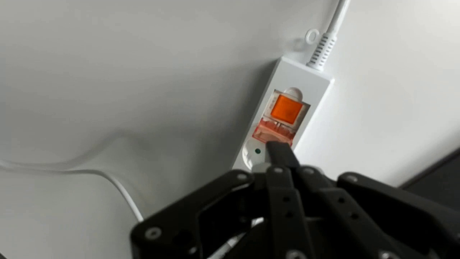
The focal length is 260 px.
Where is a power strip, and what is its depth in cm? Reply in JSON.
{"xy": [297, 87], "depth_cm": 23.1}
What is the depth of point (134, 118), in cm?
31.3
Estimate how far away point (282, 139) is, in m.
0.244
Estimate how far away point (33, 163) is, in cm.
38.1
